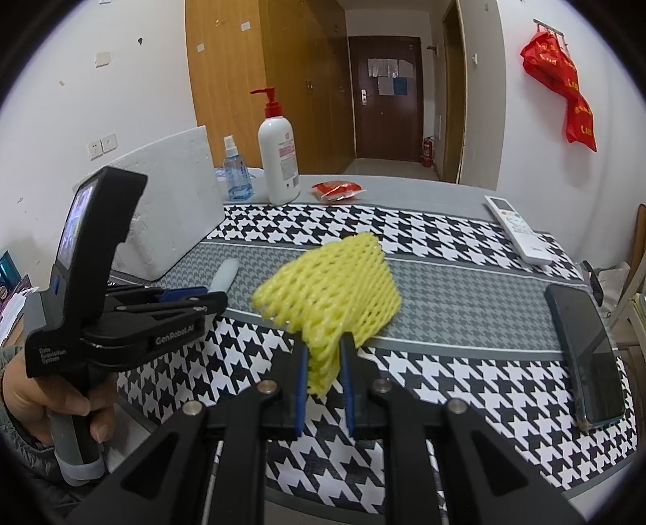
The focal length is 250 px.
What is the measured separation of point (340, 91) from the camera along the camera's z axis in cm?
242.8

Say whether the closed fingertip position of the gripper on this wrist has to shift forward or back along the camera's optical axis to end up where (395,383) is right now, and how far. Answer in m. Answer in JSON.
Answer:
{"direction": "back", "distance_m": 0.051}

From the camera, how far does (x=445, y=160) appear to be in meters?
2.26

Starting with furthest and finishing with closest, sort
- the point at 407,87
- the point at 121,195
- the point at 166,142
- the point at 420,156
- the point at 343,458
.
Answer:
the point at 420,156
the point at 407,87
the point at 166,142
the point at 343,458
the point at 121,195

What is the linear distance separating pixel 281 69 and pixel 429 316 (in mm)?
1683

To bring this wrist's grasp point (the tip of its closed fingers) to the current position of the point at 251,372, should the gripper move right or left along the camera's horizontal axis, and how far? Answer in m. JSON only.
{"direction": "left", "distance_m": 0.053}

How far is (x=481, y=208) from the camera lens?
0.34 m

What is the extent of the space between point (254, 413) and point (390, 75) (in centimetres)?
390.0

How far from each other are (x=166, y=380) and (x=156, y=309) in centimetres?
7.2

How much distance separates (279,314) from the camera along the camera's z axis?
12.0cm

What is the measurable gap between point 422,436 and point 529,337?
7.25 inches

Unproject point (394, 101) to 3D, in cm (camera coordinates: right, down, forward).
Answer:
(101.4, -247.4, 279.3)

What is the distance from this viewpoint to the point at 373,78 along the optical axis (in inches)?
104.26

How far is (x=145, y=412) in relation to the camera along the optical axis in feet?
0.44

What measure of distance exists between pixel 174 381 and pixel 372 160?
3766 mm

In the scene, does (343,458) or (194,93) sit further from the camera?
(194,93)

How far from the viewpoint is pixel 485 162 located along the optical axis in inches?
43.83

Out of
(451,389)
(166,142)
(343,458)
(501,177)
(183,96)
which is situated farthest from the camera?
(183,96)

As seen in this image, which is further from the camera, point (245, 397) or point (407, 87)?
point (407, 87)

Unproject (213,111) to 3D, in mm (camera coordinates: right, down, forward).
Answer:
(-713, -1064, 1239)

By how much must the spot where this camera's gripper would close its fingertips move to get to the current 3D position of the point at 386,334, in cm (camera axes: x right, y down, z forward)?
(4.8, 0.9, 5.4)

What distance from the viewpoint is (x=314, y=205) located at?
0.38m

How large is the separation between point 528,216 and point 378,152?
3.53m

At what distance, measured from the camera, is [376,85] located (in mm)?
2704

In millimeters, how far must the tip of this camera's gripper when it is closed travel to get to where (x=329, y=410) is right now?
50

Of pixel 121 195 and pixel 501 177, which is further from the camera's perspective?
pixel 501 177

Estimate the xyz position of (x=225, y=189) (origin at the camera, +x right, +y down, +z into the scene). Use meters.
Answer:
(-0.221, -0.194, 0.509)
